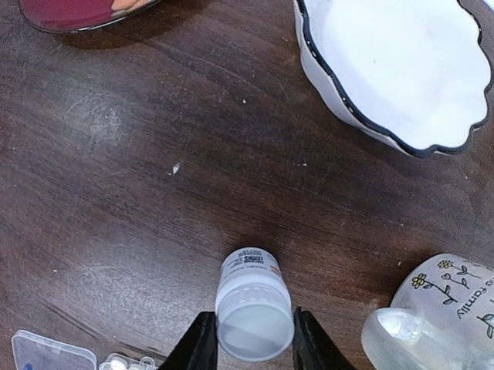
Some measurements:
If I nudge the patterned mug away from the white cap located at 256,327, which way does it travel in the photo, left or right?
Right
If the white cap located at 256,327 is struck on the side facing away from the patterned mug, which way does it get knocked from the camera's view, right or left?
Right
